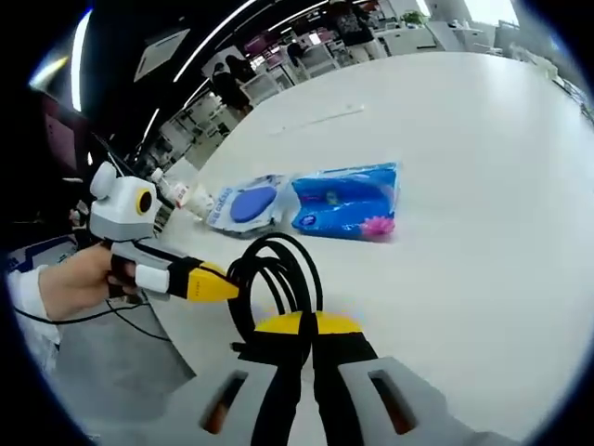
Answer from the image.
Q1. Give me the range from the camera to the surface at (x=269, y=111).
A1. The depth is 30.0 in.

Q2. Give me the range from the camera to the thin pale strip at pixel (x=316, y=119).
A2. The depth is 17.6 in.

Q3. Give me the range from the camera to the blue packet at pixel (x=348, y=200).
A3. The depth is 9.0 in.

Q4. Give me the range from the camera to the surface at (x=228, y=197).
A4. The depth is 15.8 in.

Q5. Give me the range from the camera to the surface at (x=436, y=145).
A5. The depth is 8.6 in.

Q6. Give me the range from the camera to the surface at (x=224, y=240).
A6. The depth is 13.5 in.

